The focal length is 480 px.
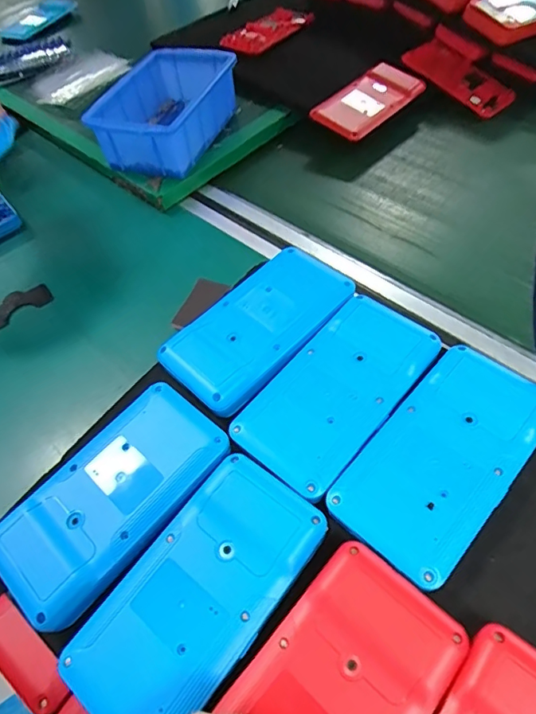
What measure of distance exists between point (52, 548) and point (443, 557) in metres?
0.182

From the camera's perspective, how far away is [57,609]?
21.8cm

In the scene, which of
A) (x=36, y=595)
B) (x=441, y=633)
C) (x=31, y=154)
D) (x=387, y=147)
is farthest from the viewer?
(x=31, y=154)

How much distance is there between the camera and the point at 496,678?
0.182m

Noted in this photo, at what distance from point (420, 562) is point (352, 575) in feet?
0.100

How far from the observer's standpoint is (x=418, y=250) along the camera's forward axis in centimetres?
40.7

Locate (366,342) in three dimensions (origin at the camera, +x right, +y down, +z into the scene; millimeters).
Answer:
(57, -8, 281)

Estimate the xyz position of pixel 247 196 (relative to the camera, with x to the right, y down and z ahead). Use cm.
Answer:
(-2.0, -15.6, 46.9)

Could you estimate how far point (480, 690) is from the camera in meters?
0.181

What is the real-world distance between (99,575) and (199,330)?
0.143 metres

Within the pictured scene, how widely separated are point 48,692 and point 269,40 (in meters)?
0.665

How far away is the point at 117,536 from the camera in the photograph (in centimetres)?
23.4

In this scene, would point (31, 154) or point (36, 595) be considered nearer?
point (36, 595)

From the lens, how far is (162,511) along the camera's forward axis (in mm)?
240

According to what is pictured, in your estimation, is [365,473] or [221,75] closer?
[365,473]

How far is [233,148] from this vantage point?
1.600 feet

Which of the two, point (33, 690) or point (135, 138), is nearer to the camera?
point (33, 690)

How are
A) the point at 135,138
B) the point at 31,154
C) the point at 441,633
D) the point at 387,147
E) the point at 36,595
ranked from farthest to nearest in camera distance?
the point at 31,154, the point at 387,147, the point at 135,138, the point at 36,595, the point at 441,633

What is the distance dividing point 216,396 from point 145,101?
37.3 cm

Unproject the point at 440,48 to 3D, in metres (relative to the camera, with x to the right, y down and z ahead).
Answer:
(0.196, -0.349, 0.545)

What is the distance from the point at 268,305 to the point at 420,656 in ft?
0.652

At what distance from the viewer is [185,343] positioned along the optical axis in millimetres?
293

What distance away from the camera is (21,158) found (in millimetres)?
565
